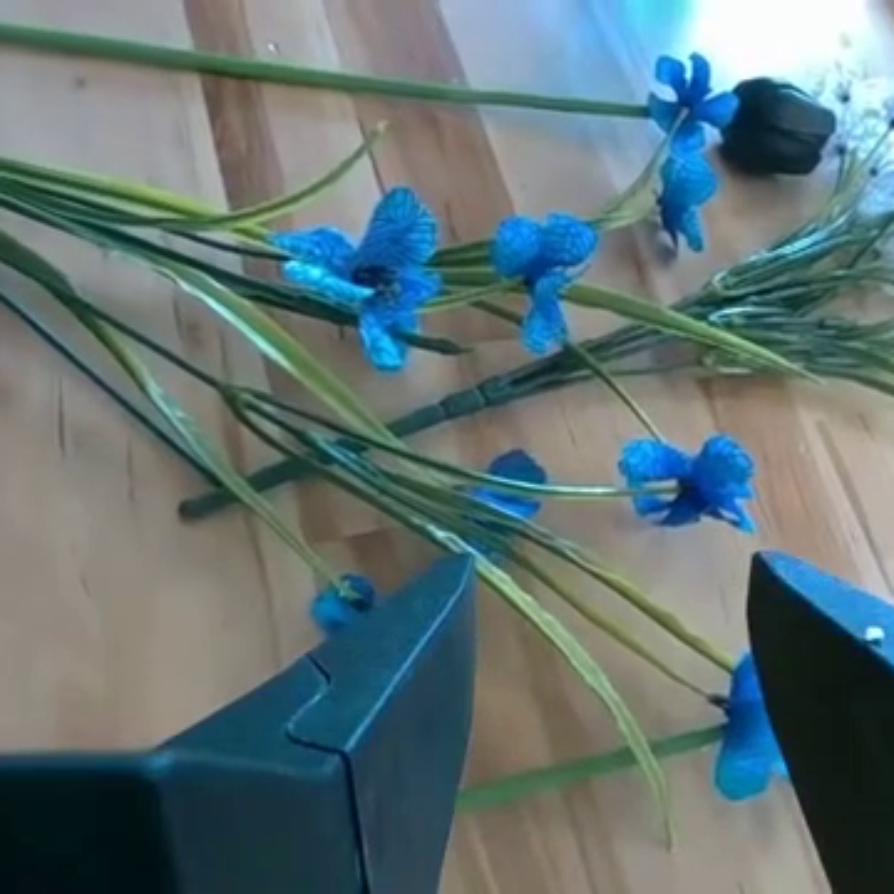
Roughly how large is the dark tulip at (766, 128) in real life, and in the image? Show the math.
Physical span ≈ 3.7 cm
Edges: (734, 118), (822, 145)
Span in the image = √((822 − 734)² + (145 − 118)²) = 92 px
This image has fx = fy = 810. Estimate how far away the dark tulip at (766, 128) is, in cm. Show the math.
Depth = focal length × physical span / span in the image = 810 × 3.7 / 92 = 32.6 cm
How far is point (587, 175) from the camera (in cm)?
28.4
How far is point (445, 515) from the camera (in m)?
0.196
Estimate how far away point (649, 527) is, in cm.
23.2
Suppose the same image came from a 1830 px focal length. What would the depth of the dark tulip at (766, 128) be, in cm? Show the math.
Depth = focal length × physical span / span in the image = 1830 × 3.7 / 92 = 73.6 cm
